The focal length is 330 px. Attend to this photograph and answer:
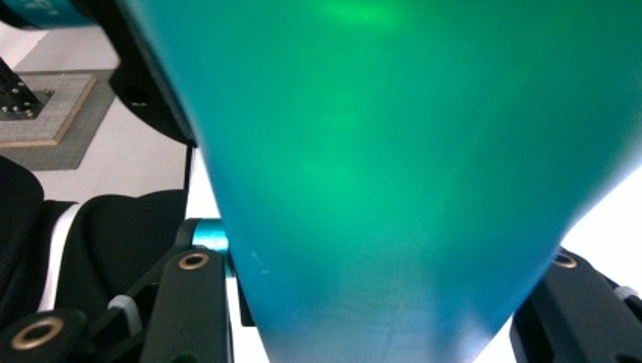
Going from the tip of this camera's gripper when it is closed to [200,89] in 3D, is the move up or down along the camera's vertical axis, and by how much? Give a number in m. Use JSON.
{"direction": "up", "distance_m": 0.018}

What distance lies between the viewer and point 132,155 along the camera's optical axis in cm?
107.6

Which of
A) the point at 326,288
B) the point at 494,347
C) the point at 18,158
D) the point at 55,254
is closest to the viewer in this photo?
the point at 326,288

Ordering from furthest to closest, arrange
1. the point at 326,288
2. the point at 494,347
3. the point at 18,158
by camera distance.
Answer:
1. the point at 18,158
2. the point at 494,347
3. the point at 326,288

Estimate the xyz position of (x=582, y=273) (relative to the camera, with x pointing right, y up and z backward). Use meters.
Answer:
(0.058, -0.020, -0.072)

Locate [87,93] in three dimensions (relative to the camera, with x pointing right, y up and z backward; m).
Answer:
(-0.902, 0.340, -1.261)

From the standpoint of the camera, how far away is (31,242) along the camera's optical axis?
0.282 m

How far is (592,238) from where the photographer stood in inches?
8.48

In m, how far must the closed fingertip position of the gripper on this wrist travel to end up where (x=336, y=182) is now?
0.068

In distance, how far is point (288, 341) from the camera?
79 millimetres

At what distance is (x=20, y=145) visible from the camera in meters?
1.091

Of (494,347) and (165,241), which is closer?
(494,347)

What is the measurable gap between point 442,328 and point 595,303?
29 millimetres

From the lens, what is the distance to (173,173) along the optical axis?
102.6 centimetres

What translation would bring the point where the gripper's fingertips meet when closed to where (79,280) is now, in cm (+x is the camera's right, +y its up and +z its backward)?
(-21.2, -7.8, -16.3)

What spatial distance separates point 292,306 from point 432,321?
28 millimetres

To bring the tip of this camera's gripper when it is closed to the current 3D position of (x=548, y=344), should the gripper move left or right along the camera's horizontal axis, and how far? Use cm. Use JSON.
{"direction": "right", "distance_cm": 3.8}

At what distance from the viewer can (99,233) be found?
30.8cm

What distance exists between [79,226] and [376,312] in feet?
1.108

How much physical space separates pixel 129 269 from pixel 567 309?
0.322m

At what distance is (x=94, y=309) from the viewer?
0.872 feet

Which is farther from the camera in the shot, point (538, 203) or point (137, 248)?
point (137, 248)

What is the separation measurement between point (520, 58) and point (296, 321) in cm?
6.3

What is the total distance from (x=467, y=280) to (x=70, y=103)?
150.4cm

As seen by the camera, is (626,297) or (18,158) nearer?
(626,297)

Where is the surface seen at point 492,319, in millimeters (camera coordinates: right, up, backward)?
(37, -30, -70)

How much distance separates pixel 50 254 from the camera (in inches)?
11.30
